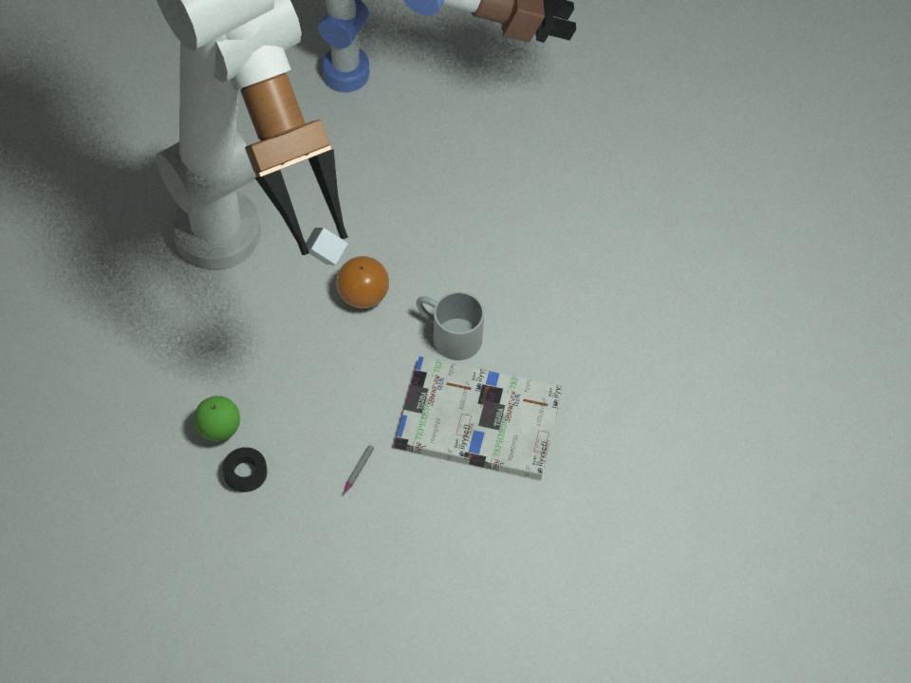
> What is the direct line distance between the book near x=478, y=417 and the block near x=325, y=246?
Roughly 0.42 m
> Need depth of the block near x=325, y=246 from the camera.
Roughly 2.21 m
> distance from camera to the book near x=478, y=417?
Roughly 2.49 m
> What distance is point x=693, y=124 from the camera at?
Roughly 2.80 m
